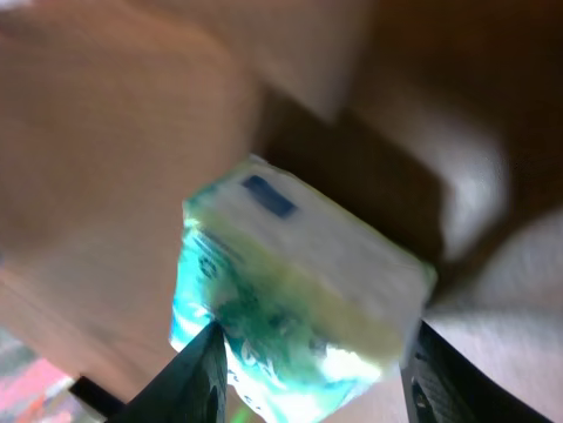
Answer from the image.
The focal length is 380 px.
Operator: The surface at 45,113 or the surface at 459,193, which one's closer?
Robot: the surface at 459,193
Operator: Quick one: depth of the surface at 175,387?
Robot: 2.5 in
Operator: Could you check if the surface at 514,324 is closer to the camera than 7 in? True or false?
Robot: true
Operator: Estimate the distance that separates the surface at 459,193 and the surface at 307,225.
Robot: 1.2 in
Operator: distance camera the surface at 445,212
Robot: 3.0 in
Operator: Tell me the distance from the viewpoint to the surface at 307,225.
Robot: 3.2 in
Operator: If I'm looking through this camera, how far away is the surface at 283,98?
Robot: 3.2 in
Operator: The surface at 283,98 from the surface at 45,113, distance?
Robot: 4.2 in
